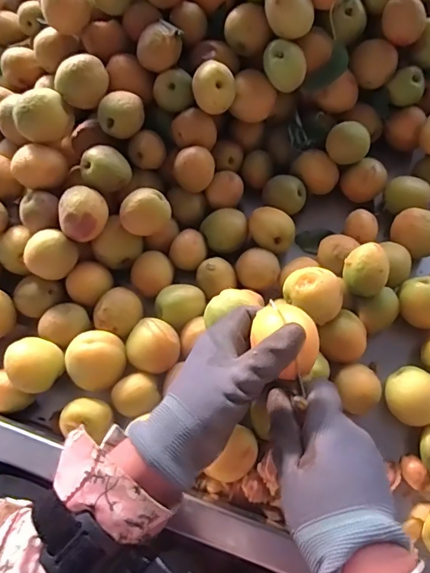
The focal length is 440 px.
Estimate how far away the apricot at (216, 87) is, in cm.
42.4
